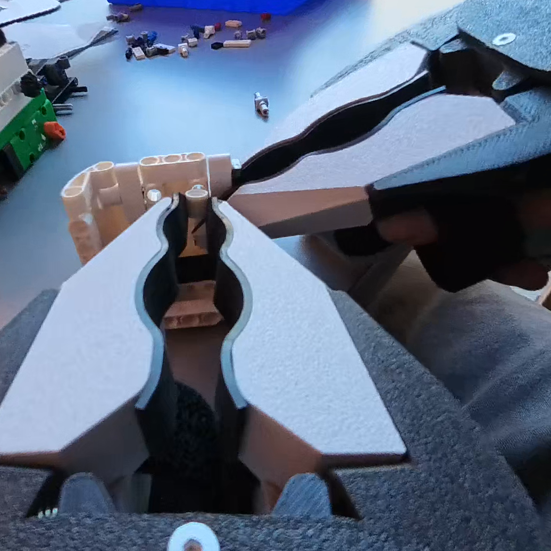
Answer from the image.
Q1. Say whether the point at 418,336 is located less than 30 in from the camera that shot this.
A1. Yes.

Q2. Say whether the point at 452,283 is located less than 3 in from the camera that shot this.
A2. No.

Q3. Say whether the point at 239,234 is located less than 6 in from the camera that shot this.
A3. Yes.

